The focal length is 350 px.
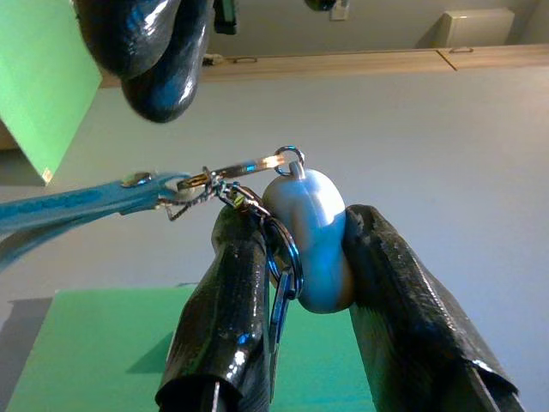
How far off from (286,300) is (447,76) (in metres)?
1.071

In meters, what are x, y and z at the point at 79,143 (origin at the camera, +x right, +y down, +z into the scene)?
(-0.442, -0.138, 0.812)

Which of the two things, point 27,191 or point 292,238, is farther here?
point 27,191

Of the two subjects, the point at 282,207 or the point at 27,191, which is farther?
the point at 27,191

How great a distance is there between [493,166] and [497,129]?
0.412ft

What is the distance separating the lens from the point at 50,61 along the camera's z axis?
768mm

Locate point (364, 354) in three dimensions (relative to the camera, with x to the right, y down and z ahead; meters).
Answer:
(0.020, 0.032, 0.072)

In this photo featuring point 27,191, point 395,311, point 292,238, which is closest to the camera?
point 395,311

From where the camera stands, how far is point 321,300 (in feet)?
0.262

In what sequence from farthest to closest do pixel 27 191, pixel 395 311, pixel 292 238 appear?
pixel 27 191
pixel 292 238
pixel 395 311

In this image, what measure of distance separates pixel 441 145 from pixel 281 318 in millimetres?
803

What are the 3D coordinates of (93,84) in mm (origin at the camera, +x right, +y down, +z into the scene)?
(-472, -319, 934)

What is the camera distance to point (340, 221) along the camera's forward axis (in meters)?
0.087

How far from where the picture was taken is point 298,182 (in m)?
0.093

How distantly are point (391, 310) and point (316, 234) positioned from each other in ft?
0.086

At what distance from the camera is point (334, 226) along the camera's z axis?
0.280ft

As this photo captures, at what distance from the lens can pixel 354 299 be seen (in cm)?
7.8

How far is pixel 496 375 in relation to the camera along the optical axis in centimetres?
5.6

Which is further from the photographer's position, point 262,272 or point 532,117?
point 532,117

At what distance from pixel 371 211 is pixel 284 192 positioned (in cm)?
2.3

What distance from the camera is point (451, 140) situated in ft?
2.552

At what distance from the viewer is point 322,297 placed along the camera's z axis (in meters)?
0.079

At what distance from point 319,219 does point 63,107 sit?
894mm
